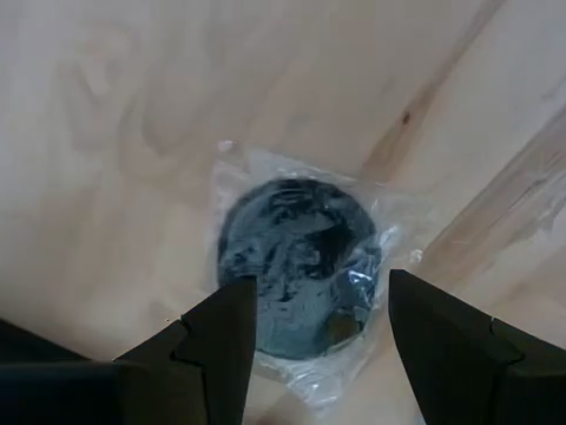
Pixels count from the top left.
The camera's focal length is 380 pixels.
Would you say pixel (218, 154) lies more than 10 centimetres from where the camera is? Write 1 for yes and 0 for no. 1
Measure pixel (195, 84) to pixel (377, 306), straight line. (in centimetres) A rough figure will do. 14 centimetres
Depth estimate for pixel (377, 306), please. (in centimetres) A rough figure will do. 19 centimetres
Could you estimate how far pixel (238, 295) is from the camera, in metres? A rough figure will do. 0.09 metres
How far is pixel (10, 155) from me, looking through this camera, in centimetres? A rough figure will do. 18 centimetres
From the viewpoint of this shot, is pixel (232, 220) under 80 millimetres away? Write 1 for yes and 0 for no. 0
